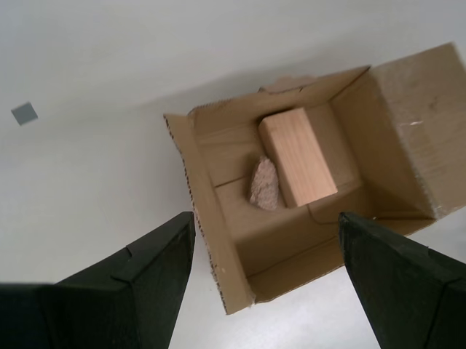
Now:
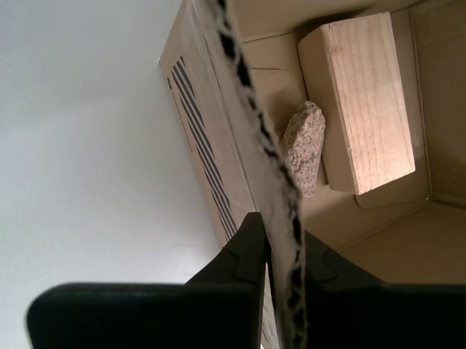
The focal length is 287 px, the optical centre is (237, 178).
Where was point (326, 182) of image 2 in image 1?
[286, 206]
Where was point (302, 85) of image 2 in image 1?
[263, 149]
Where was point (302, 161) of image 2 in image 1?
[260, 187]
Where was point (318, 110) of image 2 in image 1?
[267, 160]
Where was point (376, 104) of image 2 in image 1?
[302, 154]
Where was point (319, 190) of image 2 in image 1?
[281, 210]
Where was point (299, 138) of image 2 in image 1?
[256, 175]
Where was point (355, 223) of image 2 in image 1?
[313, 234]
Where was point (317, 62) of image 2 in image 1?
[265, 136]
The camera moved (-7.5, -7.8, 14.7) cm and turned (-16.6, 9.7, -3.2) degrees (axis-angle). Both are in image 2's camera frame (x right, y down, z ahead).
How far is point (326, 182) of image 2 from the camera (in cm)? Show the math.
In image 1: (286, 206)
Lens distortion: small
Corrected for the turn = (286, 206) rotated by (16.6, -9.7, 3.2) degrees = (238, 123)
Disparity in x = 238 - 326 = -88 px
Pixels from centre = 238 - 237 = 1 px
Depth = (focal length * move right - pixels from centre * move ahead) / disparity = (287 * (-7.5) - 1 * 14.7) / (-88) = (-2152.5 - 14.7) / (-88) = -2167.2 / (-88) = 24.6 cm
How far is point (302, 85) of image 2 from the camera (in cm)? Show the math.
In image 1: (263, 149)
Lens distortion: small
Corrected for the turn = (263, 149) rotated by (16.6, -9.7, 3.2) degrees = (218, 60)
Disparity in x = 218 - 302 = -84 px
Pixels from centre = 218 - 237 = -19 px
Depth = (focal length * move right - pixels from centre * move ahead) / disparity = (287 * (-7.5) - (-19) * 14.7) / (-84) = (-2152.5 - (-279.3)) / (-84) = -1873.2 / (-84) = 22.3 cm
